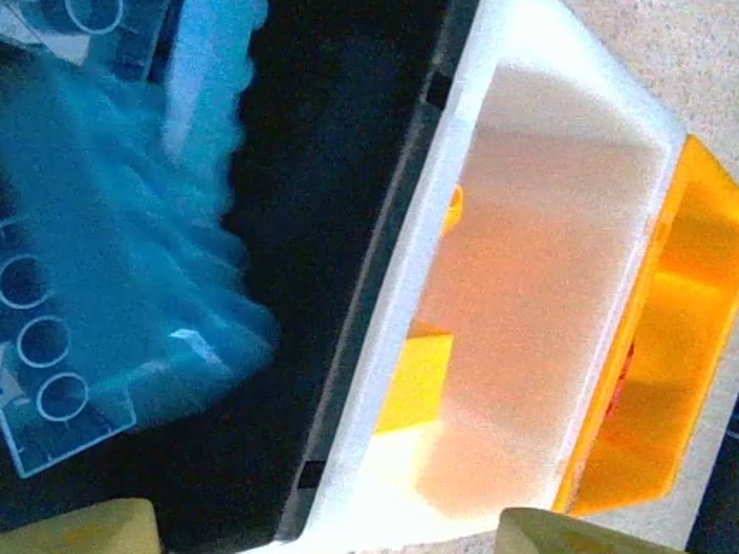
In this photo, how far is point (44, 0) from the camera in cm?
13.5

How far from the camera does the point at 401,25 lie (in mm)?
149

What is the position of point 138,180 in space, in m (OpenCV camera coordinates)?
(-0.050, -0.021, 0.143)

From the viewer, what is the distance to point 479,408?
0.243 meters

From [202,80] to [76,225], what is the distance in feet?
0.148

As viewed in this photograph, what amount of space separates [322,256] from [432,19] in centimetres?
5.6

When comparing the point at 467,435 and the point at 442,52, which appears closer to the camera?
the point at 442,52

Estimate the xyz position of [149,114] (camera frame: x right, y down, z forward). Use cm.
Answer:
(-5.0, -3.7, 15.1)

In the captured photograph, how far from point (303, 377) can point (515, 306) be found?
0.370ft

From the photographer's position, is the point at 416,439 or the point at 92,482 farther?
the point at 416,439

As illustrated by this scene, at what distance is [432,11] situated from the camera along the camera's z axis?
0.476 feet

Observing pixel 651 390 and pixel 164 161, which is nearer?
pixel 164 161

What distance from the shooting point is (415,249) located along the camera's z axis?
0.503 feet

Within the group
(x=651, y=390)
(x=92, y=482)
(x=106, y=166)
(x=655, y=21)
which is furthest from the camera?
(x=655, y=21)

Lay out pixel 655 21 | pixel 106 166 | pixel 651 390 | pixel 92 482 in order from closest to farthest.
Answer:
pixel 106 166, pixel 92 482, pixel 651 390, pixel 655 21

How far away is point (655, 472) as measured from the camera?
32.0 cm

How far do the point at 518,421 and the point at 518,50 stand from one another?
123 millimetres

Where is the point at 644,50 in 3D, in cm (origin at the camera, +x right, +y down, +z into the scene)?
(14.2, -11.7, 36.1)

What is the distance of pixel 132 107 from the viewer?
147 mm

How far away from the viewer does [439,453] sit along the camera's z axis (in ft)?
0.817

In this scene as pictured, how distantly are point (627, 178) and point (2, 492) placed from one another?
0.204 m

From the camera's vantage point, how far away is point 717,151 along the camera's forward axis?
0.461 metres

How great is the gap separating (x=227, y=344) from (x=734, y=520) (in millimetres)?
690
